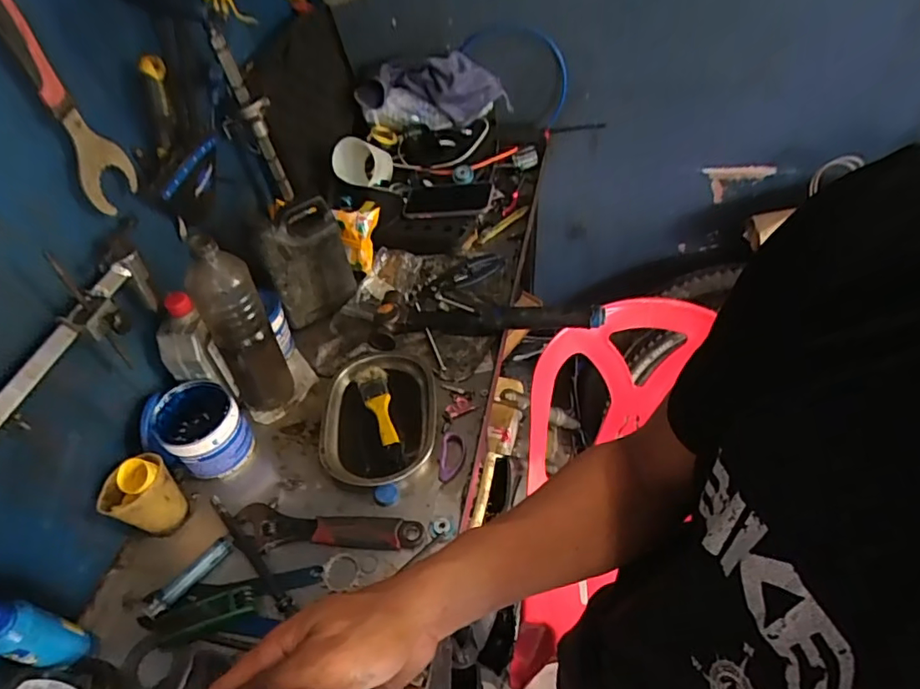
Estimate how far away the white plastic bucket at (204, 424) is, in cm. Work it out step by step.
Edge pixels: (140, 432), (254, 433)
Actual span across the view: about 15.2 cm
Span in the image = sqrt((254 - 140)^2 + (433 - 432)^2) = 114 px
Focal length: about 550 px
Distance = focal length * actual span / span in the image = 550 * 15.2 / 114 = 73.3 cm
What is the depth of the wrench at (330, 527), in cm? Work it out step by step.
Edge pixels: (240, 524), (424, 531)
Actual span across the view: about 22.4 cm
Span in the image = sqrt((424 - 240)^2 + (531 - 524)^2) = 184 px
Distance = focal length * actual span / span in the image = 550 * 22.4 / 184 = 67.0 cm
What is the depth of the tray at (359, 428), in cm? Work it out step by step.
Edge pixels: (377, 353), (377, 488)
Actual span across the view: about 18.9 cm
Span in the image = 488 - 353 = 135 px
Distance = focal length * actual span / span in the image = 550 * 18.9 / 135 = 77.0 cm
